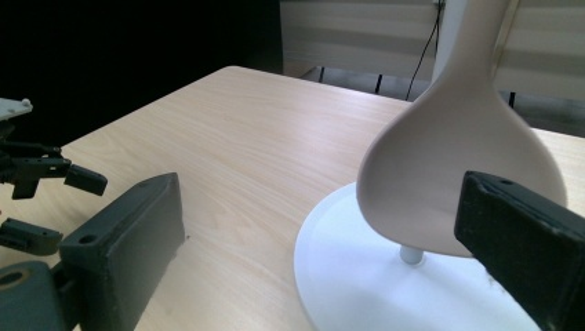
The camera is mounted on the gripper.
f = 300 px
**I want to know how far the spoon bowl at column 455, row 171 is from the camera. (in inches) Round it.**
6

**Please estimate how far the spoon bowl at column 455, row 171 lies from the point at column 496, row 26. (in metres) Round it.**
0.07

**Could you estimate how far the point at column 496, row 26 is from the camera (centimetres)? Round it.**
13

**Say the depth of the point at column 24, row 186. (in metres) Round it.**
0.30

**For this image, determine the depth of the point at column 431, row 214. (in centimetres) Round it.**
16

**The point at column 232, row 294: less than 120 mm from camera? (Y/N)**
N.

